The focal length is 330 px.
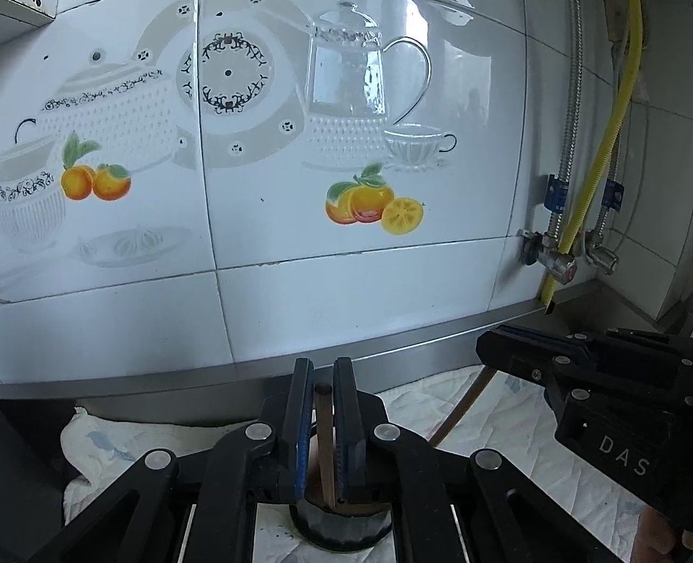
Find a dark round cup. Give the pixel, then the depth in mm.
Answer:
[343,531], 219 mm

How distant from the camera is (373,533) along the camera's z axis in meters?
0.240

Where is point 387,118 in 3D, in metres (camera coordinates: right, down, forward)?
(0.036, -0.138, 0.255)

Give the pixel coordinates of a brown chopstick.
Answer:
(324, 439)

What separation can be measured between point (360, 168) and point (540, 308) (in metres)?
0.349

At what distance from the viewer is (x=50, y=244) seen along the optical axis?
19.6 centimetres

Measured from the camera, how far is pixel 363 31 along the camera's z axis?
211 millimetres

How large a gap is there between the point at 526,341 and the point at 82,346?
14.46 inches

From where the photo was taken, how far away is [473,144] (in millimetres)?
295

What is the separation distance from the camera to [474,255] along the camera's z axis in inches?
14.38

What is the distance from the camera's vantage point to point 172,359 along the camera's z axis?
11.58 inches

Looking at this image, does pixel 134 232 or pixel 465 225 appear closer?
pixel 134 232

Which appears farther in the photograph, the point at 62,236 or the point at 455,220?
the point at 455,220

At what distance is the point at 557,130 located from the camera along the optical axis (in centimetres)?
32.2

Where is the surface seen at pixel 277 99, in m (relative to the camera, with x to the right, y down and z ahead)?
(-0.050, -0.138, 0.219)

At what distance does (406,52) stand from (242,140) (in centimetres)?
15.9

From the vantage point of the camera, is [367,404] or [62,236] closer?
[367,404]

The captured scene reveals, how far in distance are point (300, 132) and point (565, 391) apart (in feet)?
0.788

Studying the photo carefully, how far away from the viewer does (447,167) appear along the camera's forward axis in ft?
0.975
